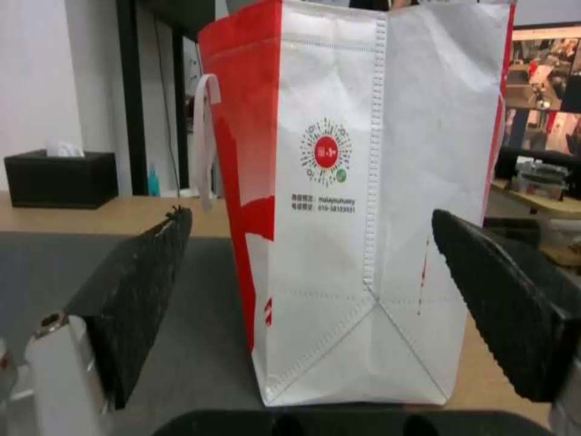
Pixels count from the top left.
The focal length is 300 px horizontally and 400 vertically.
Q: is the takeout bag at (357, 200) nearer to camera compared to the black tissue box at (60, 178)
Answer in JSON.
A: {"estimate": true}
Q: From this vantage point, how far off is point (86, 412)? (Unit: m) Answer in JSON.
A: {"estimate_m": 0.057}
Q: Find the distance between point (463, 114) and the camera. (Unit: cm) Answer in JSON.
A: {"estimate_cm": 25.4}
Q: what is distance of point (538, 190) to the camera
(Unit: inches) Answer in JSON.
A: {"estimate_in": 42.2}
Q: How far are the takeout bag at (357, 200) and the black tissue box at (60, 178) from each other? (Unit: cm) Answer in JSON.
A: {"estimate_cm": 78.0}
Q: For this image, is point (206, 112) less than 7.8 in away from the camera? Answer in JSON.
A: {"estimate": false}
